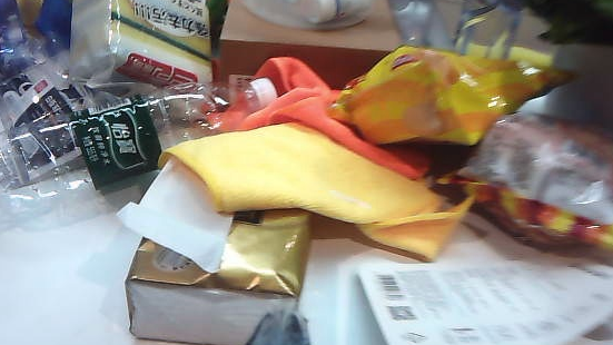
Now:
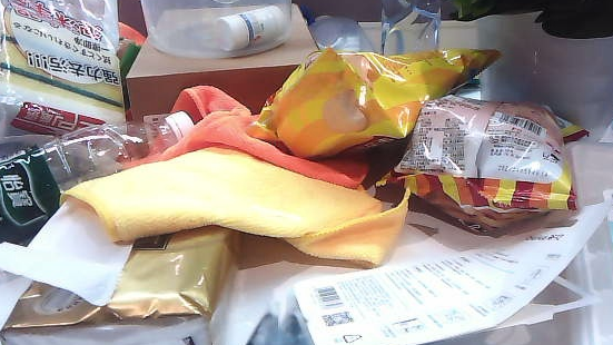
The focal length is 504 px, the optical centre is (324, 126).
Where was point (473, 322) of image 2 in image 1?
[524, 344]
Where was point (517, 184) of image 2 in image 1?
[575, 217]
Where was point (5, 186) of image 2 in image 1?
[114, 133]
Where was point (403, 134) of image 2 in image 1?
[472, 142]
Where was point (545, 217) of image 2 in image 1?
[592, 248]
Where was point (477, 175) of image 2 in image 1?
[538, 199]
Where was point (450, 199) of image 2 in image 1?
[505, 211]
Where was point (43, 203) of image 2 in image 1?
[144, 150]
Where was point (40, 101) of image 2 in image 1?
[144, 53]
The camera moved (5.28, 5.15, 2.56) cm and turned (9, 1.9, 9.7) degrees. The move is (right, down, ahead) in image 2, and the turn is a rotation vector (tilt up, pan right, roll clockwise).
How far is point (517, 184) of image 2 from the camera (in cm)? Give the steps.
Match in image 1: (575, 217)
Lens distortion: small
With the camera's turn undone = (575, 217) rotated by (-9, -1.9, -9.7) degrees = (581, 255)
Disparity in y = 255 - 184 = 71 px
Pixels from centre = 255 - 126 = 129 px
Depth = (focal length * move down - pixels from centre * move ahead) / disparity = (504 * 5.15 - 129 * 2.56) / 71 = (2595.6 - 330.24) / 71 = 2265.36 / 71 = 31.9 cm
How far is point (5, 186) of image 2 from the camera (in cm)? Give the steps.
Match in image 1: (114, 133)
Lens distortion: small
With the camera's turn undone = (114, 133) rotated by (-9, -1.9, -9.7) degrees = (101, 252)
Disparity in x = 101 - 5 = 96 px
Pixels from centre = 101 - 324 = -223 px
Depth = (focal length * move right - pixels from centre * move ahead) / disparity = (504 * 5.28 - (-223) * 2.56) / 96 = (2661.12 - (-570.88)) / 96 = 3232 / 96 = 33.7 cm
